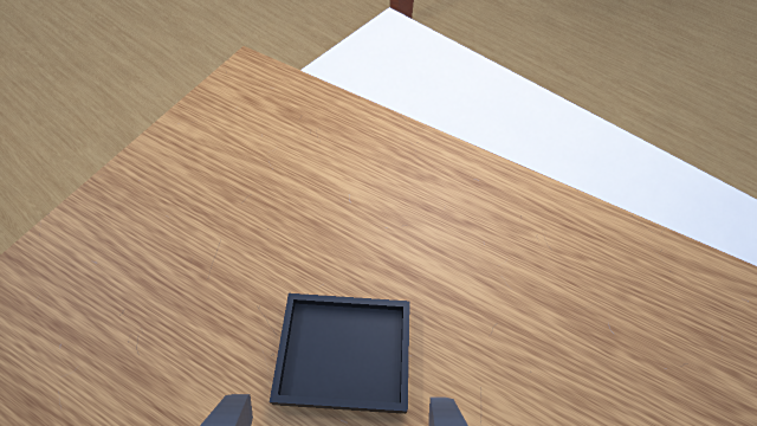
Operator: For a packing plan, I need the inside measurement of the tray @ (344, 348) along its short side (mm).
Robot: Approx. 59 mm
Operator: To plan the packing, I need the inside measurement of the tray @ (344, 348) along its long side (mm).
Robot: Approx. 73 mm
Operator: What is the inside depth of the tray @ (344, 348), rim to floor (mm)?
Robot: Approx. 8 mm
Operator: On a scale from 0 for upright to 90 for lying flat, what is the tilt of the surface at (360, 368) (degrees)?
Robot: Approx. 90 degrees
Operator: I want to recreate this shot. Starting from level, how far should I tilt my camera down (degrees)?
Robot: Approx. 58 degrees
